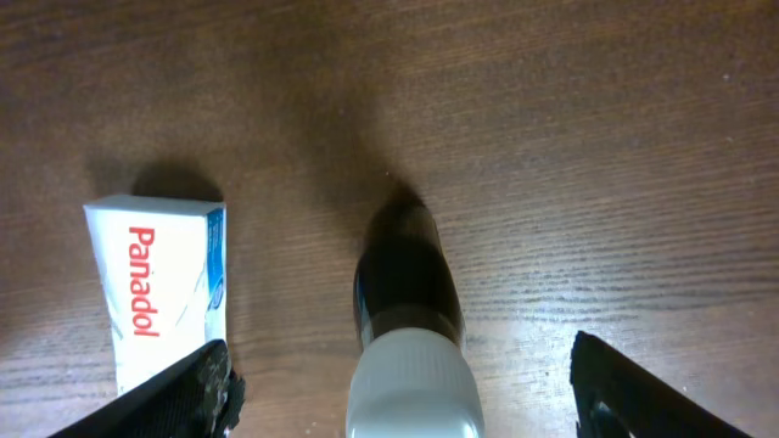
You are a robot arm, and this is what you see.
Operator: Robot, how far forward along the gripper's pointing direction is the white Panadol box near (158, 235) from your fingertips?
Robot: Approx. 7 cm.
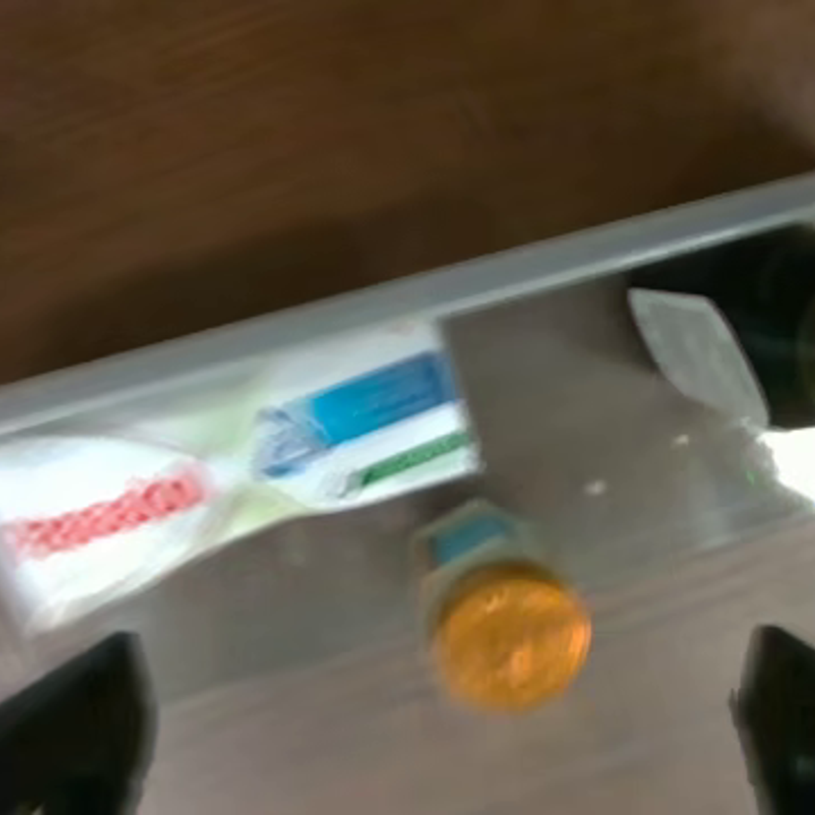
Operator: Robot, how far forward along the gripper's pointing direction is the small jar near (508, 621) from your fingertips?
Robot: Approx. 8 cm.
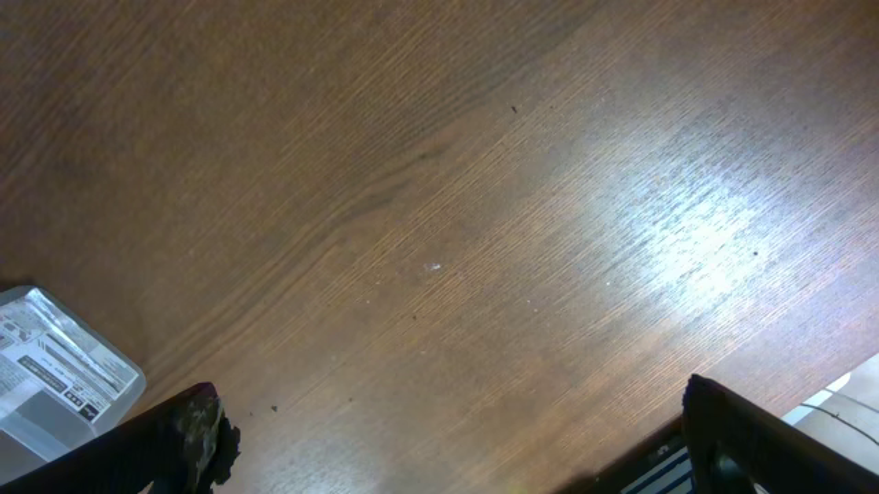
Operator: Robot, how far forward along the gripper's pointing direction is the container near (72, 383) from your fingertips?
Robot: Approx. 14 cm.
